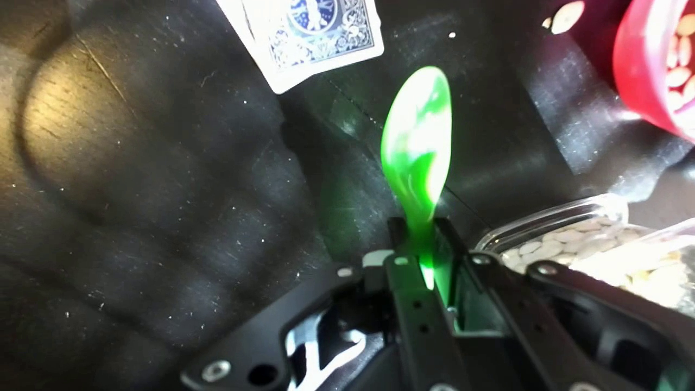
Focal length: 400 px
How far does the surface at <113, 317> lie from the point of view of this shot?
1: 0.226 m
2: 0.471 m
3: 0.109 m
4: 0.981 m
1: 0.226 m
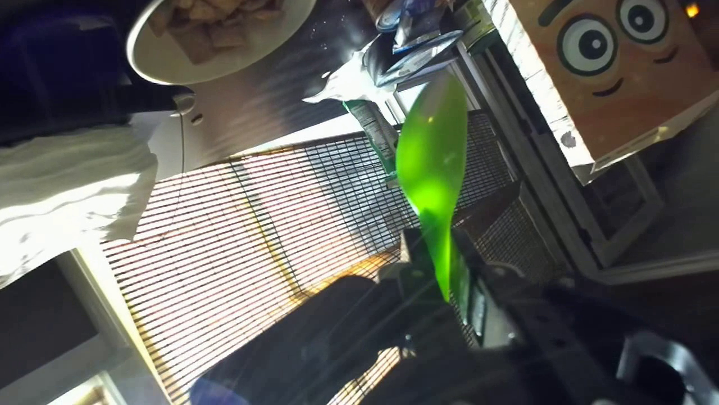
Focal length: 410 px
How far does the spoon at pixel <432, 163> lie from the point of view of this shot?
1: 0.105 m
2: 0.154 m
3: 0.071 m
2: 0.154 m
